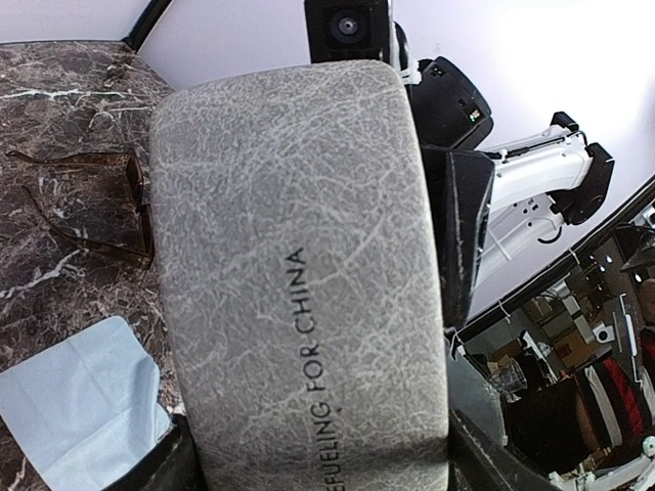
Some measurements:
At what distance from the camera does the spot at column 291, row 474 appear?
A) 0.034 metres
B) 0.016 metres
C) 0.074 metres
C) 0.074 metres
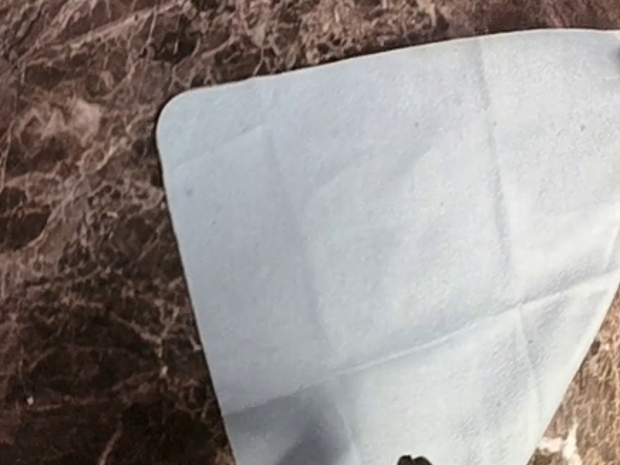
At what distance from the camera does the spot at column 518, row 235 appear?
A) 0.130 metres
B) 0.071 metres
A) 0.130 metres
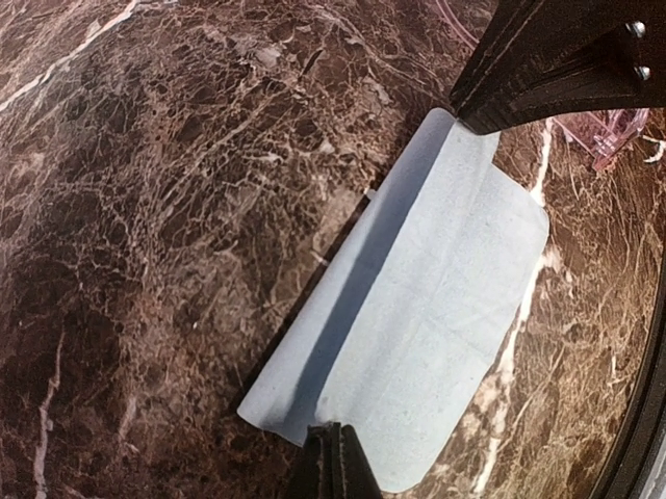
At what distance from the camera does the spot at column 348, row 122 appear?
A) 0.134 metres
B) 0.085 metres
A) 0.134 metres
